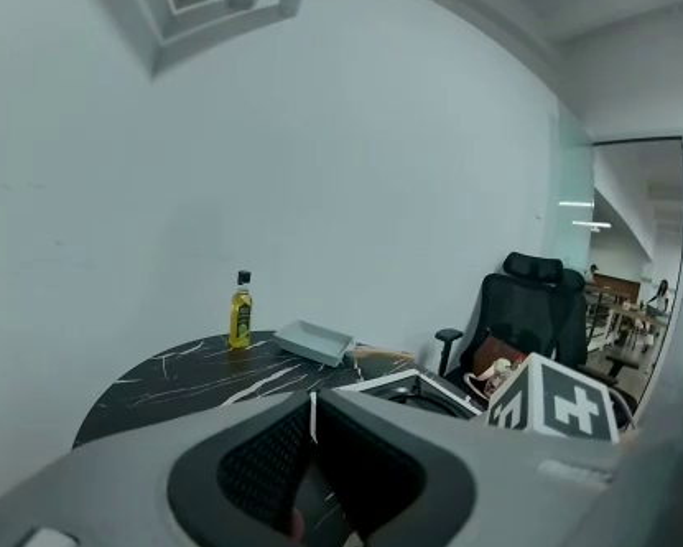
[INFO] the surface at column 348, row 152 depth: 39.2 inches.
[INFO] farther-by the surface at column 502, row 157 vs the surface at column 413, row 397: 35.5 inches.
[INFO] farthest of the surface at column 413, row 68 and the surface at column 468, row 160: The surface at column 468, row 160.
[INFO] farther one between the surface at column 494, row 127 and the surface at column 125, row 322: The surface at column 494, row 127.
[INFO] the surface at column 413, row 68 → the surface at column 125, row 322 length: 69.1 inches.
